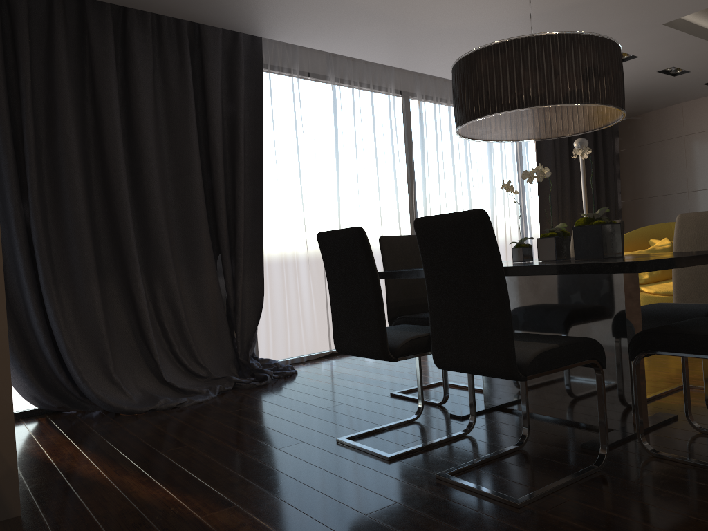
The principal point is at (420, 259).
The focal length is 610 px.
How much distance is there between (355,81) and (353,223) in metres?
1.33

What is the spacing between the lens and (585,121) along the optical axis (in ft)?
9.62

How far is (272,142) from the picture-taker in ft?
16.2

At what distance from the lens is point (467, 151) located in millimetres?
6716

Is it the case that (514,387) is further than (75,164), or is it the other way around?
(75,164)

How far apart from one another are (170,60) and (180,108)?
0.33m

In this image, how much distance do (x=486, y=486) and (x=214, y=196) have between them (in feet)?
10.3

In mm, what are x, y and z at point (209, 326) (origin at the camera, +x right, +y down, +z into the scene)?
(-1526, 484, 4381)

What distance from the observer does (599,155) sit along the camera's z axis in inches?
315

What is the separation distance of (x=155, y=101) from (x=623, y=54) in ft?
13.0

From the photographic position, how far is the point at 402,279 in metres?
3.71

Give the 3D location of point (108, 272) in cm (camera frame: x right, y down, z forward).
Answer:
(-199, 8, 388)

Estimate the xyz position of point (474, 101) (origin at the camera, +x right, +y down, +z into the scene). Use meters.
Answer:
(0.24, -0.70, 2.70)

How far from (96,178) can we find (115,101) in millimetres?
503

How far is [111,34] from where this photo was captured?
390 centimetres

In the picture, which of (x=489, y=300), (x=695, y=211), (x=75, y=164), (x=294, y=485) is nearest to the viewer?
(x=489, y=300)

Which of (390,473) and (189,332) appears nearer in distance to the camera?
(390,473)

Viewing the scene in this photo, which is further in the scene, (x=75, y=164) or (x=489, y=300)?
(x=75, y=164)

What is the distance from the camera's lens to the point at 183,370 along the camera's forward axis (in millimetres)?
4132

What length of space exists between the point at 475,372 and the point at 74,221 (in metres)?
2.84

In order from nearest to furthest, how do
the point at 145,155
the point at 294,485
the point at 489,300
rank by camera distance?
the point at 489,300 → the point at 294,485 → the point at 145,155

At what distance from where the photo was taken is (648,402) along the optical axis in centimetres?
310

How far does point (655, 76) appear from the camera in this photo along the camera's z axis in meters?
6.23
